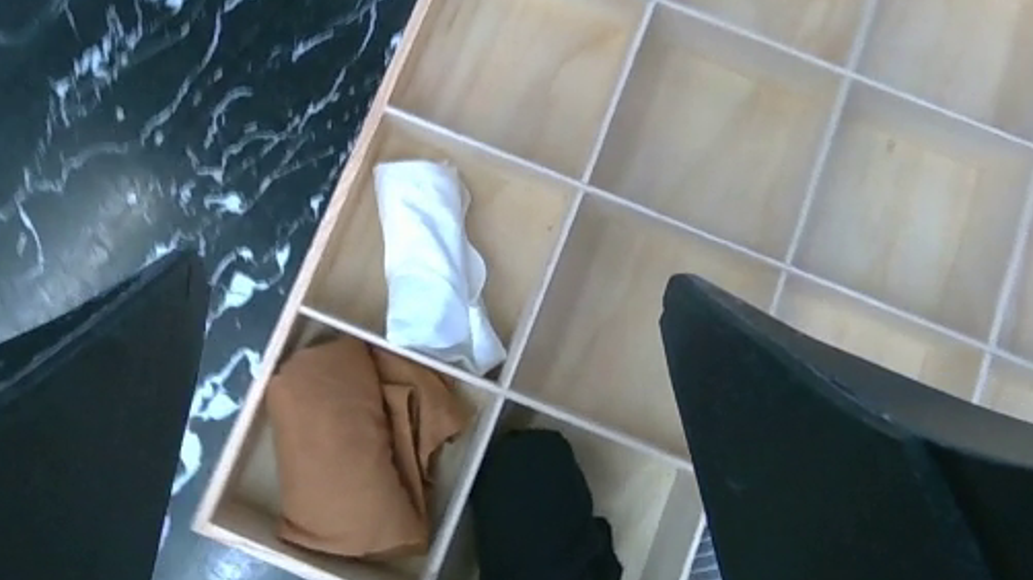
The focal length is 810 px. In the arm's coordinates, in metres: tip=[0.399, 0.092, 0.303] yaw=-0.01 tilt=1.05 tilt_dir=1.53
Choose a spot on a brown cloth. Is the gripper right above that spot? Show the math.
Brown cloth: pixel (361, 416)
Spot straight below the gripper: (411, 312)
Offset right in the picture ≈ -0.024 m
Offset up in the picture ≈ -0.050 m
Picture right, in the arm's axes = (cos(yaw), sin(yaw)) = (cos(-0.01), sin(-0.01)) = (1.000, -0.010)
Picture up, in the arm's axes = (-sin(yaw), cos(yaw)) = (0.010, 1.000)
Move = offset right * picture right + offset up * picture up = -0.024 * (1.000, -0.010) + (-0.050) * (0.010, 1.000) = (-0.025, -0.050) m
New position = tip + move = (0.399, 0.092) + (-0.025, -0.050) = (0.374, 0.042) m
Distance to move = sqrt((-0.025)^2 + (-0.050)^2) = 0.056 m
Lined up (within 0.02 m)? 0.056 >= 0.02, so no
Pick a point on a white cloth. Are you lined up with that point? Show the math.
White cloth: pixel (435, 268)
Spot straight below the gripper: (411, 312)
Offset right in the picture ≈ 0.012 m
Offset up in the picture ≈ 0.021 m
Picture right, in the arm's axes = (cos(yaw), sin(yaw)) = (cos(-0.01), sin(-0.01)) = (1.000, -0.010)
Picture up, in the arm's axes = (-sin(yaw), cos(yaw)) = (0.010, 1.000)
Move = offset right * picture right + offset up * picture up = 0.012 * (1.000, -0.010) + 0.021 * (0.010, 1.000) = (0.012, 0.021) m
New position = tip + move = (0.399, 0.092) + (0.012, 0.021) = (0.411, 0.113) m
Distance to move = sqrt(0.012^2 + 0.021^2) = 0.024 m
Lined up (within 0.02 m)? 0.024 >= 0.02, so no
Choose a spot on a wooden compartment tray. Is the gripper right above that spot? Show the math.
Wooden compartment tray: pixel (700, 50)
Spot straight below the gripper: (411, 312)
Offset right in the picture ≈ 0.165 m
Offset up in the picture ≈ 0.145 m
Picture right, in the arm's axes = (cos(yaw), sin(yaw)) = (cos(-0.01), sin(-0.01)) = (1.000, -0.010)
Picture up, in the arm's axes = (-sin(yaw), cos(yaw)) = (0.010, 1.000)
Move = offset right * picture right + offset up * picture up = 0.165 * (1.000, -0.010) + 0.145 * (0.010, 1.000) = (0.166, 0.143) m
New position = tip + move = (0.399, 0.092) + (0.166, 0.143) = (0.565, 0.235) m
Distance to move = sqrt(0.166^2 + 0.143^2) = 0.219 m
Lined up (within 0.02 m)? 0.219 >= 0.02, so no
